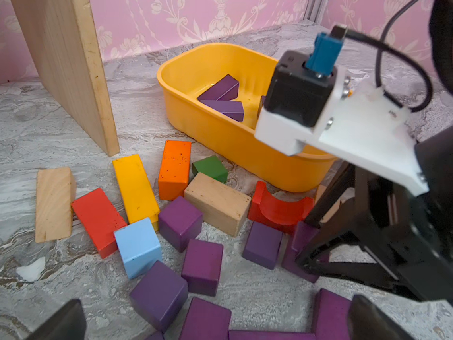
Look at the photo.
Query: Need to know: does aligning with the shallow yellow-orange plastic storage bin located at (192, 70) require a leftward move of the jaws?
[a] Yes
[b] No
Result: [a] Yes
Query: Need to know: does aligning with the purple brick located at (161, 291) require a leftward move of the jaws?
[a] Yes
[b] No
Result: [a] Yes
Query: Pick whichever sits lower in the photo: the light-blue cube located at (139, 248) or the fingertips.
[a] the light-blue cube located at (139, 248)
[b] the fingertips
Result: [b] the fingertips
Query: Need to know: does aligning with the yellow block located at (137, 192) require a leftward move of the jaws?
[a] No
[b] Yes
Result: [b] Yes
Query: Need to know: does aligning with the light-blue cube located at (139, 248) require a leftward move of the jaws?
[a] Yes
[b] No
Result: [a] Yes
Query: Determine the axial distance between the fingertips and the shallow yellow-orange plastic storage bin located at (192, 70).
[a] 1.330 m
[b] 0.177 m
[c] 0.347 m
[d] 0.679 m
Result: [c] 0.347 m
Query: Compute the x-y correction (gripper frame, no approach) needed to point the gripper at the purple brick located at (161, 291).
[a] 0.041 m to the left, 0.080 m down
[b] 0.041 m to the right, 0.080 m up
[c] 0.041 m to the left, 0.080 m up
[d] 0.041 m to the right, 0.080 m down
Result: [a] 0.041 m to the left, 0.080 m down
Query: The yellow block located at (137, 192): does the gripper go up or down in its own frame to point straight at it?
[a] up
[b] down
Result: [b] down
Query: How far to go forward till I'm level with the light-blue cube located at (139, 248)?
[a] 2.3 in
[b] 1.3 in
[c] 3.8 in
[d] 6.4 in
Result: [c] 3.8 in
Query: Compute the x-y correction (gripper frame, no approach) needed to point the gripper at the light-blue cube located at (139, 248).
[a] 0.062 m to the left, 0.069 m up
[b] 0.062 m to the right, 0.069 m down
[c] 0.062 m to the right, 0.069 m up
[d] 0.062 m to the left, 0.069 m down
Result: [d] 0.062 m to the left, 0.069 m down
